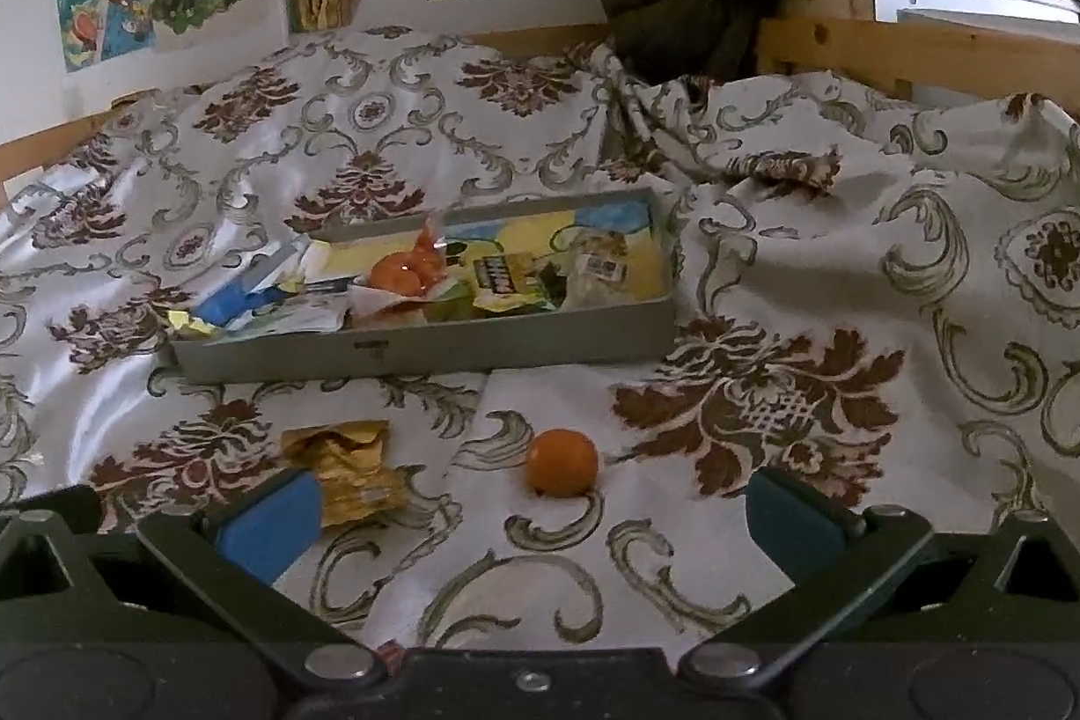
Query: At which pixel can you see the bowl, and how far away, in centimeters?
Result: I can't tell, because I don't see any bowl.
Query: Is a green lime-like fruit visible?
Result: no
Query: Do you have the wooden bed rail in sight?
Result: yes
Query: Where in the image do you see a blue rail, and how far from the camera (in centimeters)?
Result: I can't see the blue rail here.
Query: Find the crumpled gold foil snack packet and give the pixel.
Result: <347, 468>
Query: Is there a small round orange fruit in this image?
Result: yes
